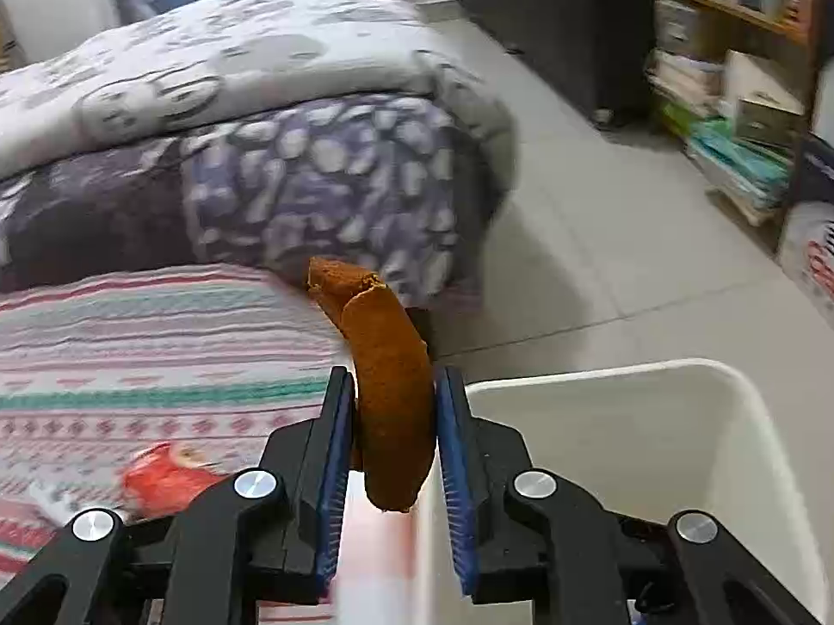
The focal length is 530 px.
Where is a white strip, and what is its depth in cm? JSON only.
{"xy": [55, 498], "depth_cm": 28.7}
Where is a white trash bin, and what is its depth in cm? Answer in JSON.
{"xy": [726, 433], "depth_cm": 31.1}
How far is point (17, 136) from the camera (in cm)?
58.4
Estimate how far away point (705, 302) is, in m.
0.71
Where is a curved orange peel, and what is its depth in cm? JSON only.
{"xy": [391, 381], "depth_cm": 10.8}
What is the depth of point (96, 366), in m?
0.40
